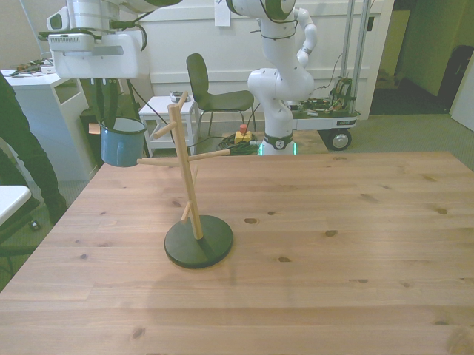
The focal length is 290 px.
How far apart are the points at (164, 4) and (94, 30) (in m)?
0.132
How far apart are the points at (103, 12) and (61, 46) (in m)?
0.122
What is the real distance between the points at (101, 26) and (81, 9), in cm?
3.6
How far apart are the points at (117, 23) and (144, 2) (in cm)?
6.5
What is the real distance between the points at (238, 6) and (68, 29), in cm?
49.4
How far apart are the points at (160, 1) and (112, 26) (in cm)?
9.5
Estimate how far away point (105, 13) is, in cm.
49.3
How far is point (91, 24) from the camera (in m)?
0.487
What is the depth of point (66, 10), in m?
0.491
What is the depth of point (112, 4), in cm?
50.0
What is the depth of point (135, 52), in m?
0.495
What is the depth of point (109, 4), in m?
0.495
